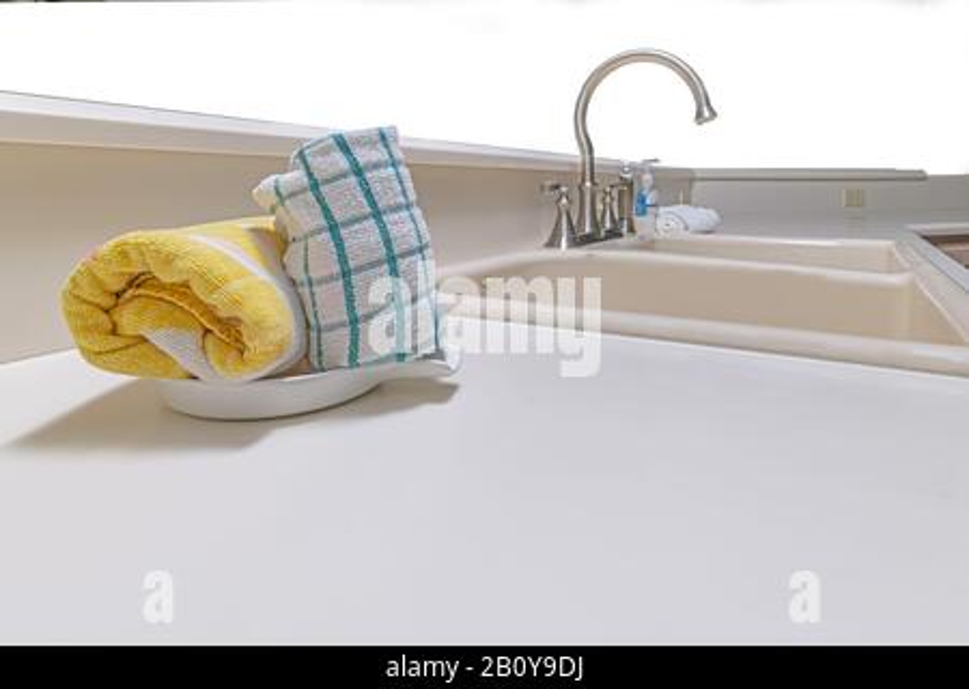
If you stretched a string from the soap dispenser seen at <644, 201> straight to the white dish seen at <298, 388>, how long would it be in centimetres? Number only. -> 149.4
If you measured straight from the sink basin seen at <780, 250> to the surface at <214, 308> with a ruler, what would you get in centimetres? Number only. -> 153.8
Please tell me the depth of the folded towel seen at <188, 304> as seen from the camera. In centimetres, please. Number only. -> 73.5
Which lies at a shorter distance from the camera: the sink basin seen at <780, 250> or the white dish seen at <298, 388>? -> white dish
Determine whether the soap dispenser seen at <644, 201> or the white towel seen at <356, 250> is closer to the camera. -> white towel
Depth comparison between the surface at <214, 308> and the surface at <212, 535>: which is farther? -> surface at <214, 308>
